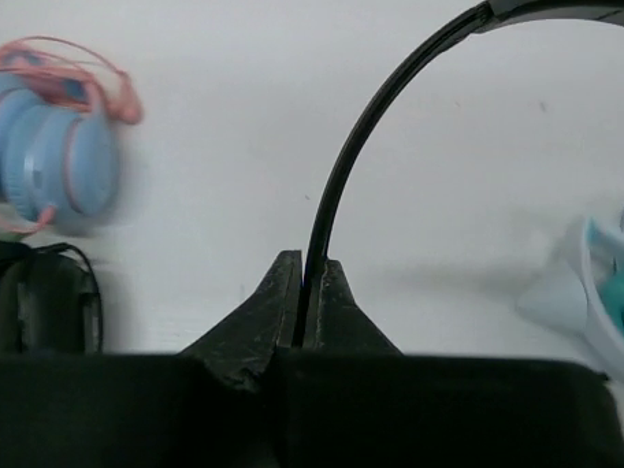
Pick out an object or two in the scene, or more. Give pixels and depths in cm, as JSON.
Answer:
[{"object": "blue-and-pink headset", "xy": [32, 151], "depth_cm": 35.0}]

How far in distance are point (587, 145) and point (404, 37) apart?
7.70 inches

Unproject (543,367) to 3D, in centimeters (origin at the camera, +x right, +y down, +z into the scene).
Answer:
(1.5, 0.8, 3.4)

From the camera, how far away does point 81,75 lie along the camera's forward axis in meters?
0.420

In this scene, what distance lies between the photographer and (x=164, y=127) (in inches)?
17.75

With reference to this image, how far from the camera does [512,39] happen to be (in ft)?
1.666

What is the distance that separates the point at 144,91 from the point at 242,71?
0.086 meters

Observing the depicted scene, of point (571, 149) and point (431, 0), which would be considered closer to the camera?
point (571, 149)

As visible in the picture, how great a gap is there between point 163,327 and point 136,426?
375mm

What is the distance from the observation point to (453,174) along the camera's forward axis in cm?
45.1

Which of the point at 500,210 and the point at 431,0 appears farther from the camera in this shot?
the point at 431,0

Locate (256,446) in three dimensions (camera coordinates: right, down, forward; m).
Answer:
(-0.006, 0.023, 0.060)

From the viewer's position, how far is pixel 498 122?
1.550 feet

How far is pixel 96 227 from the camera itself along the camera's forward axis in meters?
0.416

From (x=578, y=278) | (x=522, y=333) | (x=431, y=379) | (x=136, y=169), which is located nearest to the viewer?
(x=431, y=379)

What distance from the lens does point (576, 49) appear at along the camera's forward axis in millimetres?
508

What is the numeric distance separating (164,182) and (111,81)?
0.103 metres

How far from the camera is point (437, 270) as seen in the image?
1.379ft
